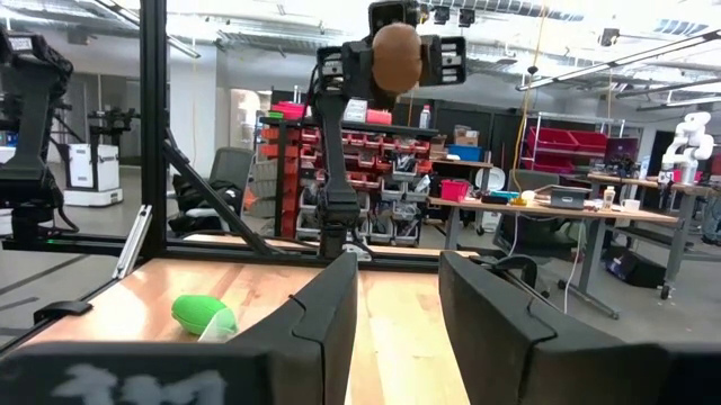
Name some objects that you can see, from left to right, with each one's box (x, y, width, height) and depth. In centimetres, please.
black bag: [168, 174, 75, 61], 208.6 cm
green oval object: [171, 295, 67, 40], 45.6 cm
red storage bin: [440, 180, 30, 21], 239.1 cm
black office chair: [493, 169, 85, 90], 282.6 cm
red storage bin: [522, 155, 53, 19], 426.9 cm
red storage bin: [528, 127, 50, 27], 428.4 cm
red storage bin: [569, 130, 38, 28], 422.0 cm
clear bottle: [602, 186, 13, 24], 265.1 cm
computer monitor: [604, 138, 35, 25], 391.5 cm
black bag: [604, 246, 62, 43], 334.8 cm

